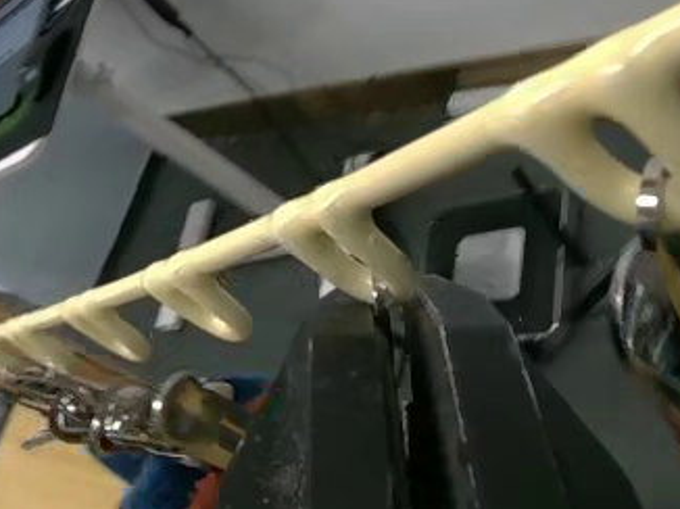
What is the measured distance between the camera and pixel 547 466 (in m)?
0.066

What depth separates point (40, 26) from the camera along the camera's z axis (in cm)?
105.9

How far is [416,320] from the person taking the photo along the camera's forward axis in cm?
8.5

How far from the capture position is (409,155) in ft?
0.279

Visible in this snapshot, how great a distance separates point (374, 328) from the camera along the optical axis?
3.22 inches

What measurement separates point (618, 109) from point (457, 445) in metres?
0.031

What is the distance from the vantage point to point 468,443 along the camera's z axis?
67 mm

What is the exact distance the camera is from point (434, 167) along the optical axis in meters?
0.085

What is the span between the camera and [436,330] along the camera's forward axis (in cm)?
8.1

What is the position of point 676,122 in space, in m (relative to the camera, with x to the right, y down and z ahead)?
(0.028, -0.011, 0.069)

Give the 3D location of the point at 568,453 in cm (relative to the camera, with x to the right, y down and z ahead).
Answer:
(1.9, 1.6, 6.8)

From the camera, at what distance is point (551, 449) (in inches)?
2.68

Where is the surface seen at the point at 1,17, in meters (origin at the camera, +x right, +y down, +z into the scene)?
(-0.503, -0.351, 1.178)
